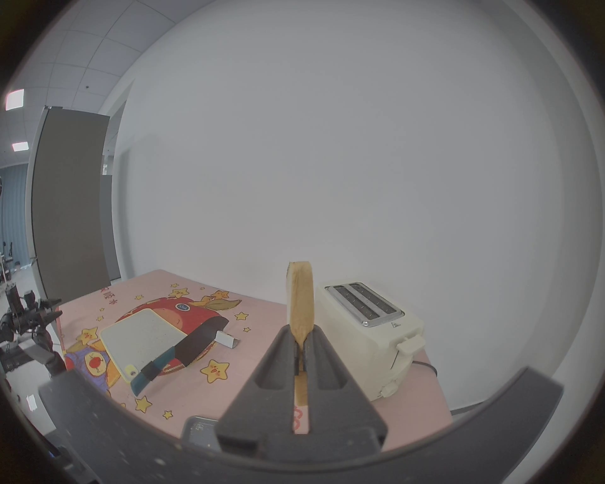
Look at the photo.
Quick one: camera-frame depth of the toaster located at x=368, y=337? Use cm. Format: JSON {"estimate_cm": 19.4}
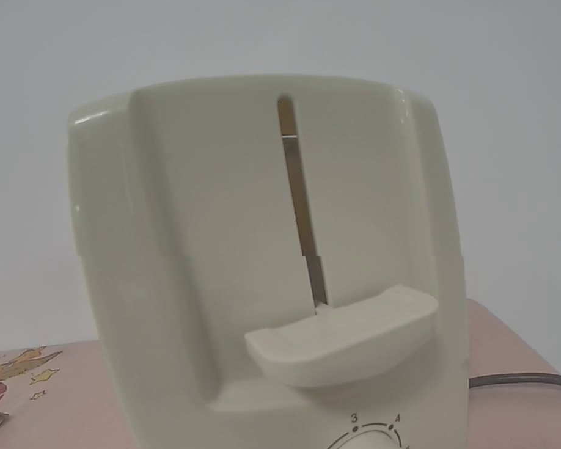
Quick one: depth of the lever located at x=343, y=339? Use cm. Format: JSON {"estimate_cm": 6.5}
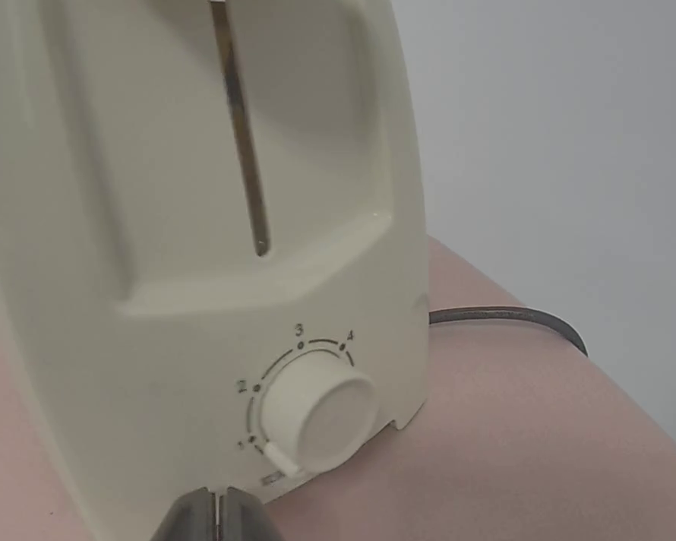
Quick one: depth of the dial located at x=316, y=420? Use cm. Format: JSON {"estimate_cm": 8.8}
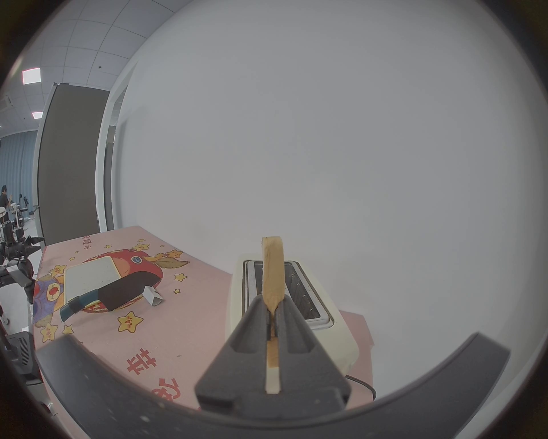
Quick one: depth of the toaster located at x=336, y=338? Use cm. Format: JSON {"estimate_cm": 11.3}
